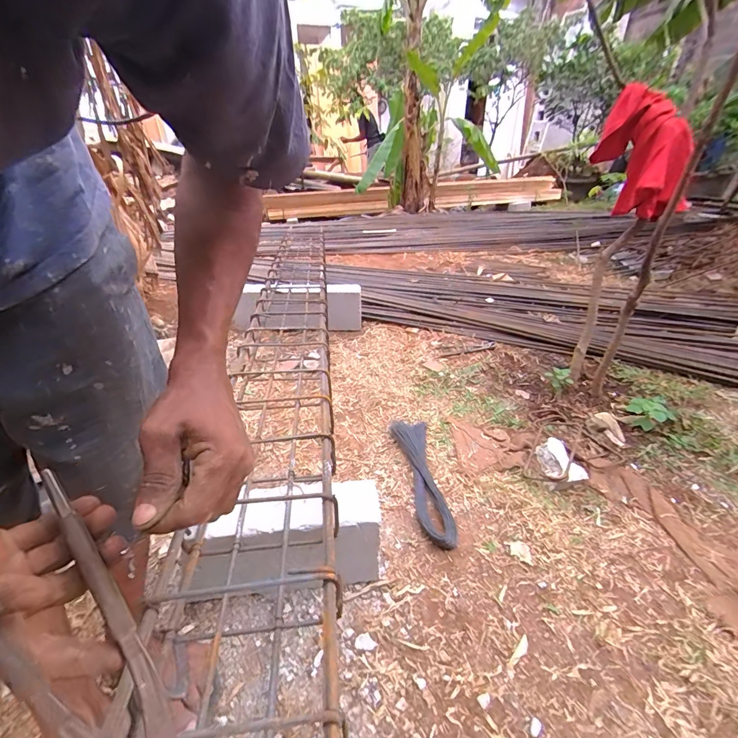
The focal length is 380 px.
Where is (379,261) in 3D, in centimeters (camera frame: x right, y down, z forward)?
(7.3, -74.0, 260.5)

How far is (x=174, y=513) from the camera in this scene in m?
0.234

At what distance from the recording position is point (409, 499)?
3.150ft

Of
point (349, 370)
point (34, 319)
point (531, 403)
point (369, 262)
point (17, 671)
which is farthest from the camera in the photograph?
point (369, 262)

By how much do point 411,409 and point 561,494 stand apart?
501mm

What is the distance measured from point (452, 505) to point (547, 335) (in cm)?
102.7

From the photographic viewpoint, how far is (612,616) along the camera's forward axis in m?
0.701

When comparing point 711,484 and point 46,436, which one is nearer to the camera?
point 46,436

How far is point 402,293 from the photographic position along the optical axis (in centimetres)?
207.3

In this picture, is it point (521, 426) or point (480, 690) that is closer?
point (480, 690)

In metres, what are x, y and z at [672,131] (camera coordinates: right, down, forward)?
(0.861, -0.674, 1.078)

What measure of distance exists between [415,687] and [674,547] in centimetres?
61.0

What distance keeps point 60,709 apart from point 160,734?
0.056 meters

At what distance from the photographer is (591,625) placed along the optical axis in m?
0.691

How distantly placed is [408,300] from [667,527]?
1.408m

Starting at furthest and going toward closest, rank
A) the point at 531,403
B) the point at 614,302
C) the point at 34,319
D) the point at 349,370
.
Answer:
the point at 614,302, the point at 349,370, the point at 531,403, the point at 34,319

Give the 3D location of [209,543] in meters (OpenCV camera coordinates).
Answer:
(-0.270, 0.296, 0.643)

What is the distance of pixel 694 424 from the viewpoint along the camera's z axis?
1.136m

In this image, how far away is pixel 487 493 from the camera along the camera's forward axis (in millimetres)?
970

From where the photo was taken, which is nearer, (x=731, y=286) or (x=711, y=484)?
(x=711, y=484)

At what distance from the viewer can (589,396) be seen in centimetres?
131.1

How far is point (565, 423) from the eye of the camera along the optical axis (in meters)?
1.166

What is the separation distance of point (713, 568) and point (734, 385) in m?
0.865
